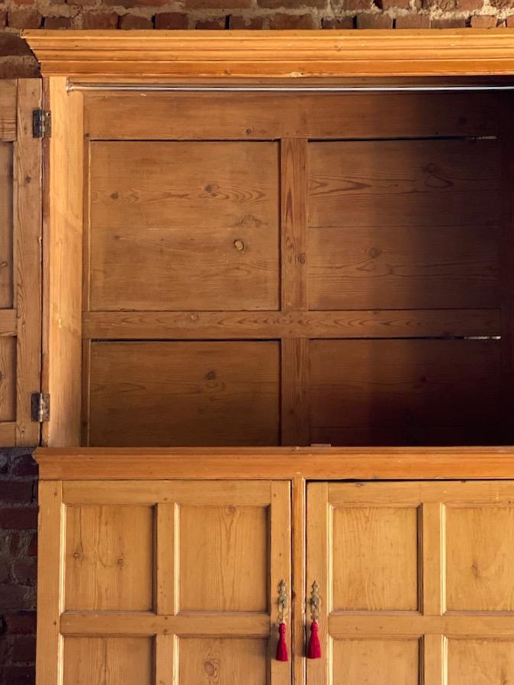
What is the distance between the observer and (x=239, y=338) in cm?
337

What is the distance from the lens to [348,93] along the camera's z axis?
334 cm

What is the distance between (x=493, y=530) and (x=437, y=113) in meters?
1.52

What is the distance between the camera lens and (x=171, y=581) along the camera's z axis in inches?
111

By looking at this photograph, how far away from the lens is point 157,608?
9.25 ft

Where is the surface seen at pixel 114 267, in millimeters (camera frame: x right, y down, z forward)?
(-518, -270, 3430)

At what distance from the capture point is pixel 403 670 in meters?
2.76

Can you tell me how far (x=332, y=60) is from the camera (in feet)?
9.64

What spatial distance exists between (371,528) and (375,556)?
0.09 meters

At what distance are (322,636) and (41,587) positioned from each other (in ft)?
2.85

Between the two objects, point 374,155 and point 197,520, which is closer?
point 197,520

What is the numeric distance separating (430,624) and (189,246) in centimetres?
157

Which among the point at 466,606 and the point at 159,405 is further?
the point at 159,405

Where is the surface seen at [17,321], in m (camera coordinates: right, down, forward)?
(-0.74, -0.06, 2.92)

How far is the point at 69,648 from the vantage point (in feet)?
9.30

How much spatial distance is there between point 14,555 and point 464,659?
1623mm

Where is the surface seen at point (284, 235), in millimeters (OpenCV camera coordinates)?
(101, -386, 3378)

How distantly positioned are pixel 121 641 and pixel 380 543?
0.84m

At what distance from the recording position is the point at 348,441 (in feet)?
10.9

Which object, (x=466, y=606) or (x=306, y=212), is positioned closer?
(x=466, y=606)

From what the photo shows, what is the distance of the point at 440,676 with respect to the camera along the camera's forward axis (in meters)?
2.74
